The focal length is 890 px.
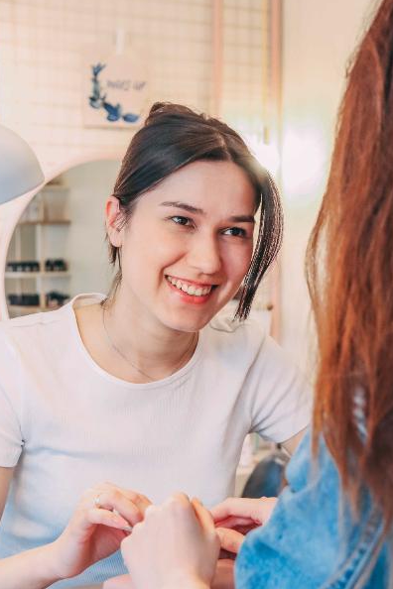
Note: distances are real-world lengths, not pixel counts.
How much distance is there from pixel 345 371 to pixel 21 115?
2539 mm

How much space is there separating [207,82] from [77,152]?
56 cm

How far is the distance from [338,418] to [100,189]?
254 cm

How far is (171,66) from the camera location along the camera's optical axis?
3.17 metres

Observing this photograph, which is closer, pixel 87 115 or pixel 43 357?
pixel 43 357

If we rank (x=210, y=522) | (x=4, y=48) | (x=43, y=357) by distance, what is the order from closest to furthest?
(x=210, y=522), (x=43, y=357), (x=4, y=48)

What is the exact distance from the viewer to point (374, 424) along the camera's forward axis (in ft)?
1.83

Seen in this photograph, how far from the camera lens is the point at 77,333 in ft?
4.95

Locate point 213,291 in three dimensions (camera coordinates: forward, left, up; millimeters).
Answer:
(1472, -28, 6)

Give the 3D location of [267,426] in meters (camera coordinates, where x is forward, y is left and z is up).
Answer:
(1.63, -0.13, -0.24)

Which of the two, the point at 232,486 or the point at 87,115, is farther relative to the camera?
the point at 87,115

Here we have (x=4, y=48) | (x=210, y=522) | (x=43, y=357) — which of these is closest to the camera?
(x=210, y=522)

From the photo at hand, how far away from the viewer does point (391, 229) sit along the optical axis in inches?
22.2

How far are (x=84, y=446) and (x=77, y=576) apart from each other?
20 centimetres

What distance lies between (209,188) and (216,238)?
82 mm

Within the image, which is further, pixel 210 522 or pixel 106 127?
pixel 106 127

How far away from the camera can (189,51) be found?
319 cm

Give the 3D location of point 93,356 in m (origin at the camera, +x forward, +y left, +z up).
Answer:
(1.50, 0.17, -0.10)

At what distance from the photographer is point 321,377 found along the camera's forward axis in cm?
59

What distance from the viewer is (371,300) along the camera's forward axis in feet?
1.86

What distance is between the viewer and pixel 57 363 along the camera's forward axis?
1.47 meters

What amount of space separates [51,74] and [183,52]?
0.50 meters

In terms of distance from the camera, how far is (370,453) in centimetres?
56
